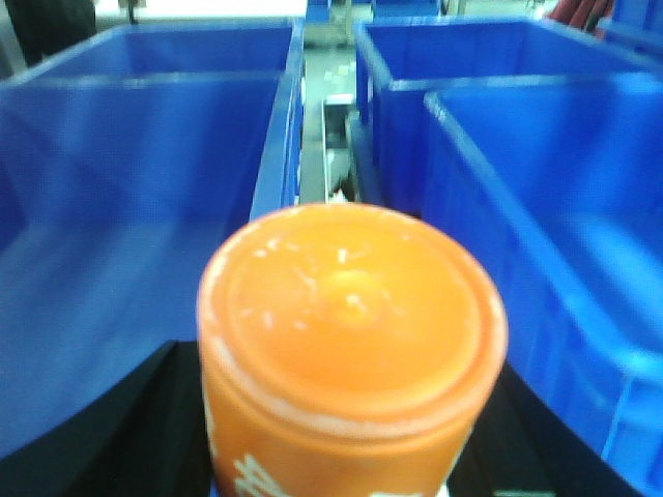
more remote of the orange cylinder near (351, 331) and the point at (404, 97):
the point at (404, 97)
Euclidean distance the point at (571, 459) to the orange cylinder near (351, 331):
3.6 cm
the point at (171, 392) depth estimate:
8.5 cm
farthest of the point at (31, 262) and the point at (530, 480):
the point at (31, 262)
